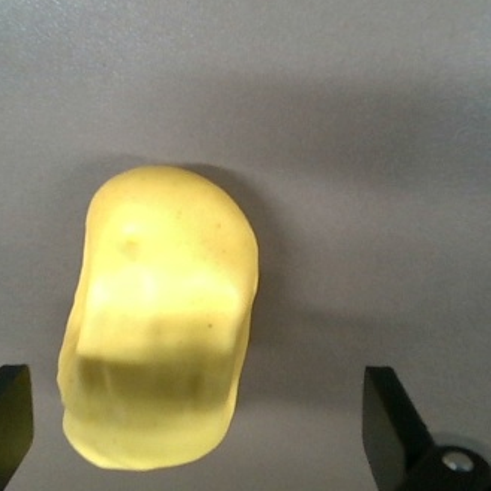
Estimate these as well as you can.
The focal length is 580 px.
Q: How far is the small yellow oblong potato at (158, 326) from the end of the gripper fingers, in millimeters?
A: approx 28 mm
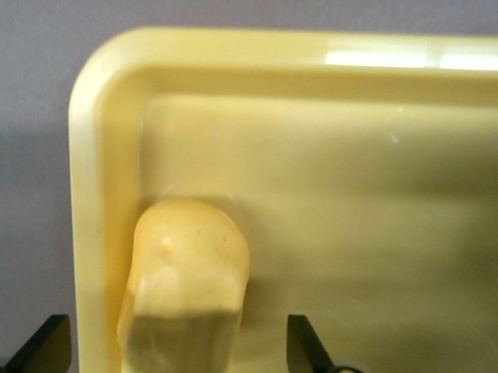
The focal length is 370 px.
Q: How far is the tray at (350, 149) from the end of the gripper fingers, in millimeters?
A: approx 118 mm
